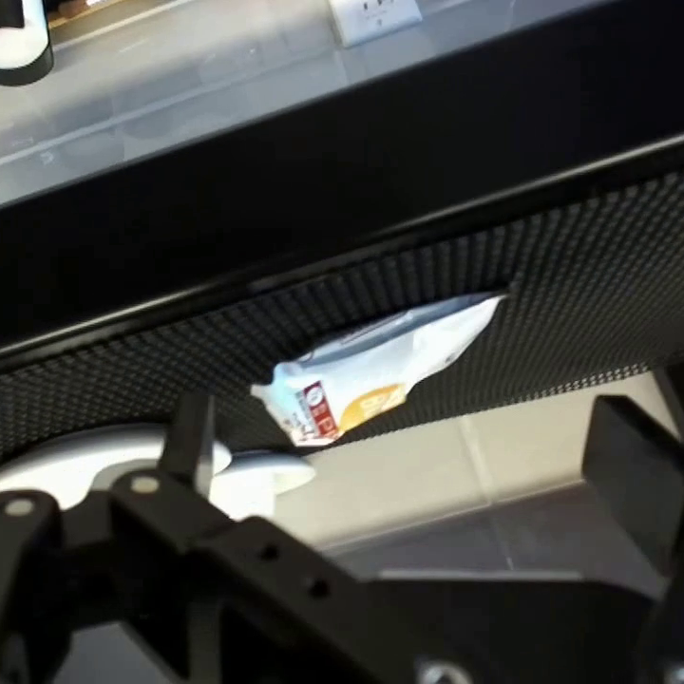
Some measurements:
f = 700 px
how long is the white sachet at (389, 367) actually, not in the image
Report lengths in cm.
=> Approximately 8.1 cm.
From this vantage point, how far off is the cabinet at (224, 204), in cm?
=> Approximately 19.5 cm.
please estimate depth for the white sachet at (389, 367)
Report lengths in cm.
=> Approximately 23.4 cm.
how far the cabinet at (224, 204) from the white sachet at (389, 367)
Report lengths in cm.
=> Approximately 8.1 cm.
